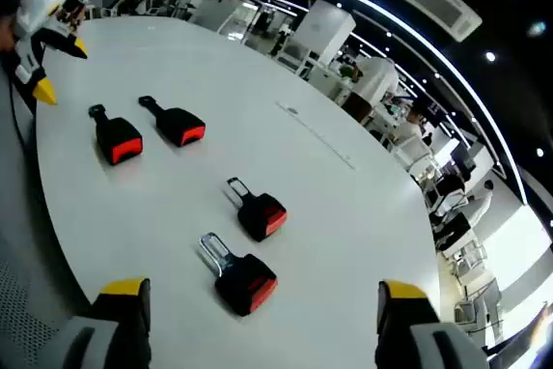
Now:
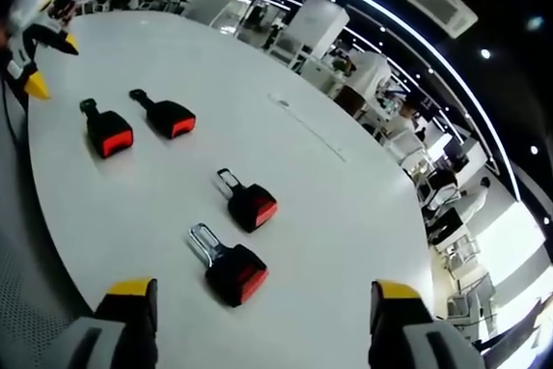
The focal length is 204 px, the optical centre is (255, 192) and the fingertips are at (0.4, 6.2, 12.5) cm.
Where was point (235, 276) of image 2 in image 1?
[245, 285]
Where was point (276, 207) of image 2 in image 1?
[286, 216]
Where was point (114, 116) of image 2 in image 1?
[123, 123]
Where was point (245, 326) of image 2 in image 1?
[254, 334]
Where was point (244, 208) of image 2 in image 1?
[254, 217]
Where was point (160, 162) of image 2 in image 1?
[170, 170]
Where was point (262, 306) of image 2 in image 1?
[272, 315]
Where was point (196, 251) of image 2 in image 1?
[206, 260]
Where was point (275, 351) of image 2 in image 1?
[284, 359]
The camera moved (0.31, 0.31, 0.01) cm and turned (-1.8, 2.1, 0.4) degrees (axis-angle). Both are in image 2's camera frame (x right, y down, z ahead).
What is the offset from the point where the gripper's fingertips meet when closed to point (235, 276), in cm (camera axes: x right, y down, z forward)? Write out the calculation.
In image 1: (245, 285)
Lens distortion: small
With the camera's turn undone = (245, 285) rotated by (1.8, -2.1, -0.4) degrees = (238, 278)
Shift in x = 238 - 235 = 3 px, too small to triangulate
Depth ~ 17.7 cm
Right of the camera ~ -1.8 cm
Down from the camera ~ 7.7 cm
From the fingertips = (right, down, depth) - fingertips = (-1.8, 7.7, 17.7) - (0.4, 6.2, 12.5) = (-2.2, 1.5, 5.2) cm
Between the fingers? no
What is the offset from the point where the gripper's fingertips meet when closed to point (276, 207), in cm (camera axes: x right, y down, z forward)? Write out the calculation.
In image 1: (286, 216)
Lens distortion: small
With the camera's turn undone = (286, 216) rotated by (1.8, -2.1, -0.4) degrees = (278, 209)
Shift in x = 278 - 276 = 2 px, too small to triangulate
Depth ~ 25.8 cm
Right of the camera = (x - centre x) * depth / focal length = (276 - 255) * 25.8 / 204 = 2.7 cm
Down from the camera = (y - centre y) * depth / focal length = (207 - 192) * 25.8 / 204 = 1.9 cm
From the fingertips = (right, down, depth) - fingertips = (2.7, 1.9, 25.8) - (0.4, 6.2, 12.5) = (2.3, -4.3, 13.3) cm
Between the fingers? no
